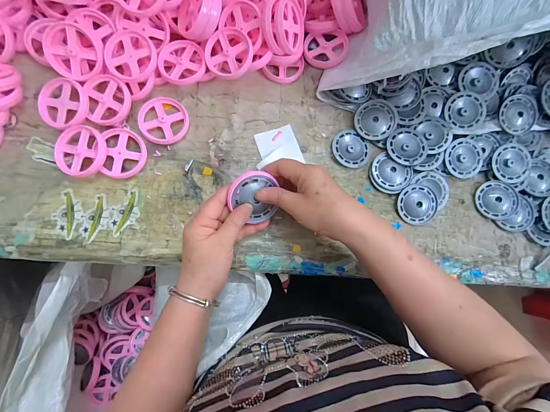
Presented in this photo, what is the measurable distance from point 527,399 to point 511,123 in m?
0.361

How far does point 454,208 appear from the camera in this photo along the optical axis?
39.4cm

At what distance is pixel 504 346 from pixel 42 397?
546 millimetres

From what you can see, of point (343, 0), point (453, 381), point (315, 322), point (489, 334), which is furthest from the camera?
point (343, 0)

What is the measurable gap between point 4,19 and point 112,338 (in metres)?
0.570

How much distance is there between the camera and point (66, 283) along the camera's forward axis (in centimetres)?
37.0

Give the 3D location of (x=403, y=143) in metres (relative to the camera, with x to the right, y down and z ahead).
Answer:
(0.187, -0.091, 0.387)

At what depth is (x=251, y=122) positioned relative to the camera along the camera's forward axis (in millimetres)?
385

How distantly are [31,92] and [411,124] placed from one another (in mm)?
535

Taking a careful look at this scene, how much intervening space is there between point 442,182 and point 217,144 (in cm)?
32.2

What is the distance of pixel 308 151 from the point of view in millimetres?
385

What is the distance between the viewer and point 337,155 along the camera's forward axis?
0.381m

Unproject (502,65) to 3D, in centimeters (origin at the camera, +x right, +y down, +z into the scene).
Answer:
(33.6, -20.7, 39.3)

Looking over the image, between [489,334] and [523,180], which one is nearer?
[489,334]

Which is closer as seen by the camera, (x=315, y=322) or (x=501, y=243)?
(x=315, y=322)

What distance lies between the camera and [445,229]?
1.265ft

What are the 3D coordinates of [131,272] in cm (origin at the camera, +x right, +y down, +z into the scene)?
(-25.7, 11.9, 47.9)

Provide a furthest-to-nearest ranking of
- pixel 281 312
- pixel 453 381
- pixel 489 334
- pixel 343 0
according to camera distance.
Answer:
pixel 281 312, pixel 343 0, pixel 489 334, pixel 453 381

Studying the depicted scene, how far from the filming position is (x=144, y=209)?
0.348 meters

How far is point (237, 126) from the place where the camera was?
0.379m

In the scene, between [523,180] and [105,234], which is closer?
[105,234]

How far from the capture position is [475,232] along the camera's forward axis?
1.278 feet

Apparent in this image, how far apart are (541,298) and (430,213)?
103.1 centimetres
